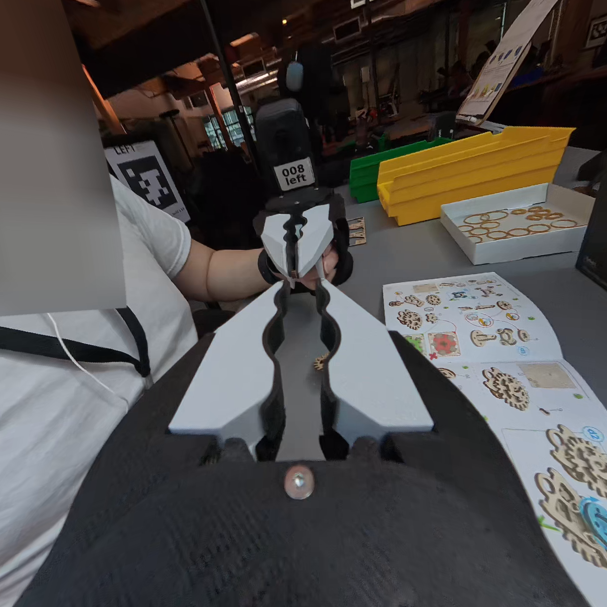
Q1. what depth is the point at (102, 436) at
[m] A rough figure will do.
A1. 0.23 meters

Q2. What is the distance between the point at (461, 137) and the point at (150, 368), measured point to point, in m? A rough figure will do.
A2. 1.64 meters

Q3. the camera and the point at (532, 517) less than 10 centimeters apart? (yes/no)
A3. Yes

